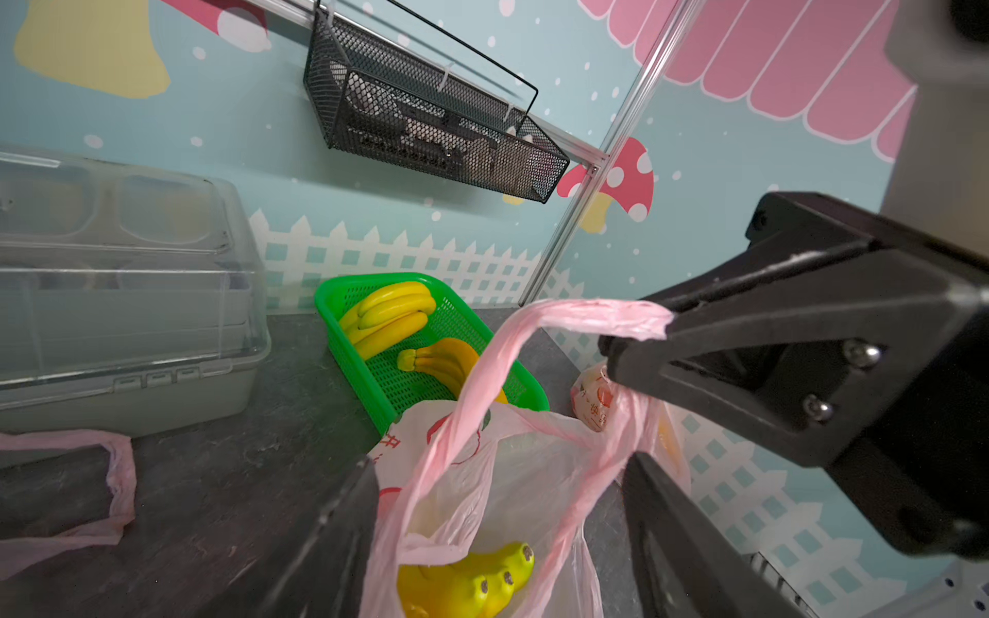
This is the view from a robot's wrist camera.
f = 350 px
Sideways and up-down adjustment to point the claw at the bag handle near (623, 318)? Tell me briefly. -> Needs 31 mm right and 45 mm up to point at the bag handle near (623, 318).
How much more forward travel do the fingers need to be level with the bag handle near (623, 318)? Tell me briefly. -> 14 mm in the pointing direction.
